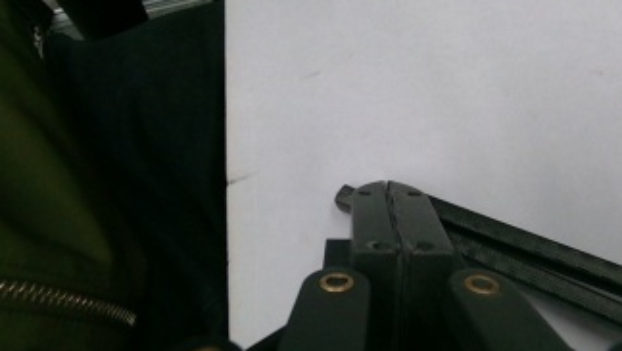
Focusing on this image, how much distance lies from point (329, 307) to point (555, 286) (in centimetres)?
4.9

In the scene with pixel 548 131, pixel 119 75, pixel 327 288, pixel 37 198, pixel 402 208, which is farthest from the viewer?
pixel 119 75

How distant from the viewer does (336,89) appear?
13.7 cm

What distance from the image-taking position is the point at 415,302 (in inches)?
2.79

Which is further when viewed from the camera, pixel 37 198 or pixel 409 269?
pixel 37 198

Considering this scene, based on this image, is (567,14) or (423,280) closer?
(423,280)

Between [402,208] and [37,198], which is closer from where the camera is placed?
[402,208]

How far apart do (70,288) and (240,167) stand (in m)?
0.078

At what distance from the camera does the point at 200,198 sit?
215 millimetres

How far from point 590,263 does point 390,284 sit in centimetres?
4.3

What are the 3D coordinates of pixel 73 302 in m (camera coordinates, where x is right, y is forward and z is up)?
(-0.083, 0.151, -0.044)

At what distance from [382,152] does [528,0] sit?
0.075 metres

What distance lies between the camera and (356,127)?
129 mm

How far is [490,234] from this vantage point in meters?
0.088

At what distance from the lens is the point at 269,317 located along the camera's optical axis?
0.357 ft

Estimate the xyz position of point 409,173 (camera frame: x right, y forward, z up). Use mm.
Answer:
(29, 119, 1)

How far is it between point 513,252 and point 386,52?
3.18 inches

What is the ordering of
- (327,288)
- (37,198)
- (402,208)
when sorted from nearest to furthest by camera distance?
(327,288), (402,208), (37,198)

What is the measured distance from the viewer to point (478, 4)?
140 millimetres

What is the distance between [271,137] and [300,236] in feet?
0.115

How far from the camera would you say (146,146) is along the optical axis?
0.227 m

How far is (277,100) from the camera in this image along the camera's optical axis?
0.140m

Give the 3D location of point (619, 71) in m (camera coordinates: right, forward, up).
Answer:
(0.093, 0.118, 0.031)
